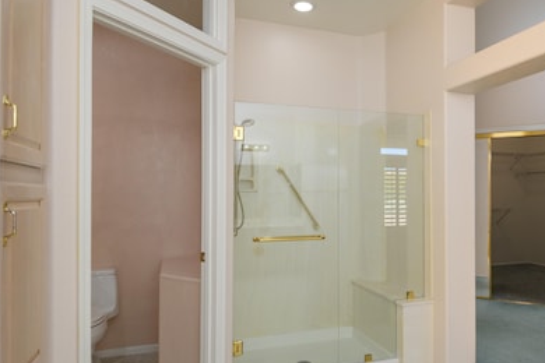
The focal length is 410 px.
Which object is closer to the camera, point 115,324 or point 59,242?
point 59,242

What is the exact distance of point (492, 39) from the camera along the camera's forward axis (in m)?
4.83

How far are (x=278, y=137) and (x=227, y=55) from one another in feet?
2.24

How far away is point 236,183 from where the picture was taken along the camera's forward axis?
2785 mm

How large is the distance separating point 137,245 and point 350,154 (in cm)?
188

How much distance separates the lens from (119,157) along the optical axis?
351 cm

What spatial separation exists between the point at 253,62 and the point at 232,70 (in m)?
1.04

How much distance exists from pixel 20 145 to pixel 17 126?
6 cm

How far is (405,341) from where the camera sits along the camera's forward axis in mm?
2896

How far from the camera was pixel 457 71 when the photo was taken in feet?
8.71

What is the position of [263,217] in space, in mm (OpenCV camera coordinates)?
(-49, 246, 2906)

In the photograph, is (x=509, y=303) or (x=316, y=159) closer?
(x=316, y=159)

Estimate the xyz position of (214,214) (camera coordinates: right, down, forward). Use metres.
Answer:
(-0.33, 0.19, 2.48)

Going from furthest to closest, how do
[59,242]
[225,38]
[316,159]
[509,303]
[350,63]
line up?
1. [509,303]
2. [350,63]
3. [316,159]
4. [225,38]
5. [59,242]

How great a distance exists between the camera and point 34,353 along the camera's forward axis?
1.56 m

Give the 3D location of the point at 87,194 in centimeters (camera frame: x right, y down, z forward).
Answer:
(-75, 5, 182)

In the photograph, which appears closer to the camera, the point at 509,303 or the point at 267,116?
the point at 267,116

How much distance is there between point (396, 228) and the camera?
316 centimetres

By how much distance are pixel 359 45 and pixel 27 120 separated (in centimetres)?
306

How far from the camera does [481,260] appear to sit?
16.8 feet

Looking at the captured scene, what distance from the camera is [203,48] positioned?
2.37 metres

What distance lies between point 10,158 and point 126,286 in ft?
7.84

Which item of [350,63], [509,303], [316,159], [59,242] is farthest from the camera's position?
[509,303]
